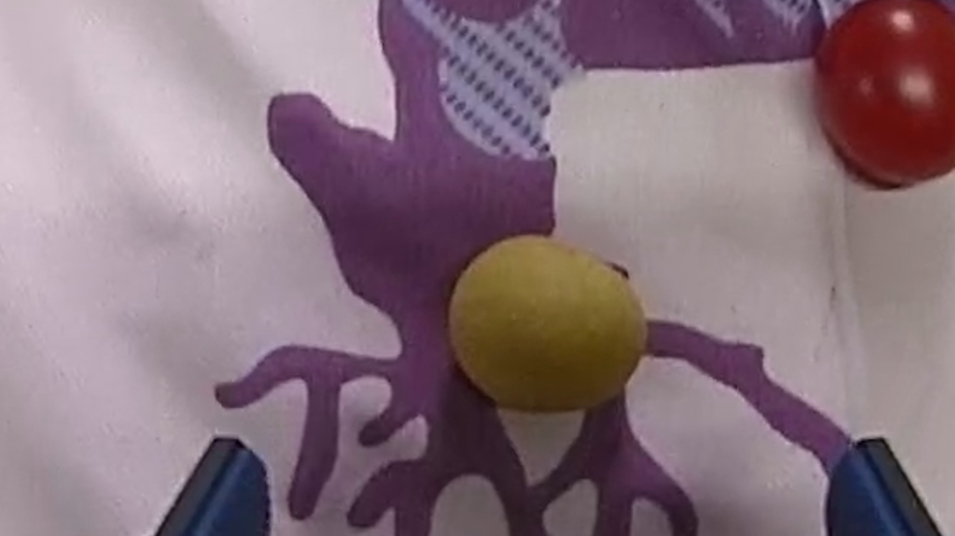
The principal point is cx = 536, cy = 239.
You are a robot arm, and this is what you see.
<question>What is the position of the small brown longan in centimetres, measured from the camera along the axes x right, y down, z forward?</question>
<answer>(0.0, 2.0, 14.9)</answer>
